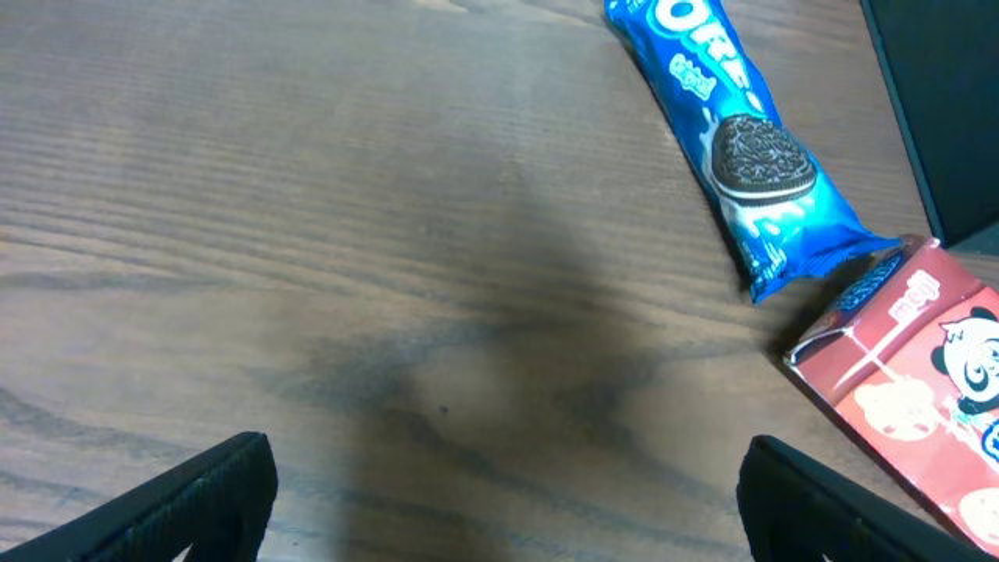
Which way the red snack box located at <915, 383> moves to reach the blue Oreo packet located at <734, 141>, left or right in the image: left.
In image terms, the vertical direction the blue Oreo packet located at <734, 141> must move to reach the red snack box located at <915, 383> is down.
